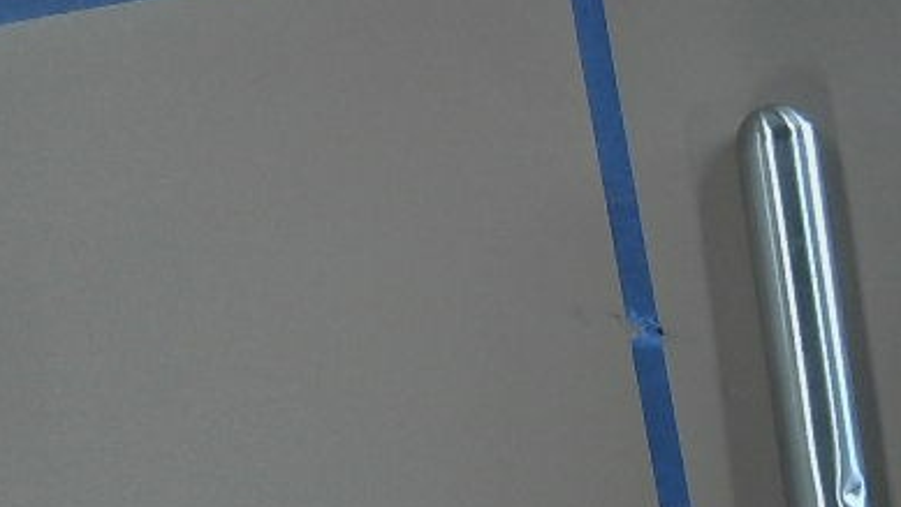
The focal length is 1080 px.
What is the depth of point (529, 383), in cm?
34.7
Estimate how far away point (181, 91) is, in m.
0.344
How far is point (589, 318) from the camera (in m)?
0.346
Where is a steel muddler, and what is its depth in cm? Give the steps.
Position in the image: (825, 461)
Opposite edges: (781, 457), (865, 445)
Span in pixels = sqrt((865 - 781)**2 + (457 - 445)**2) = 85 px
Actual span ~ 2.6 cm
Depth = focal length * actual span / span in pixels = 1080 * 2.6 / 85 = 33.0 cm
